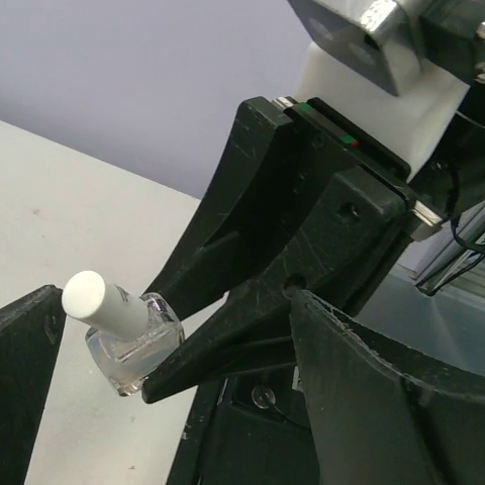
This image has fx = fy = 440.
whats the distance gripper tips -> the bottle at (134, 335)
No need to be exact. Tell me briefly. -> Estimated at 0.02 meters.
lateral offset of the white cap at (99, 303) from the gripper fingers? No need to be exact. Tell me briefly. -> Looks like 0.02 meters left.
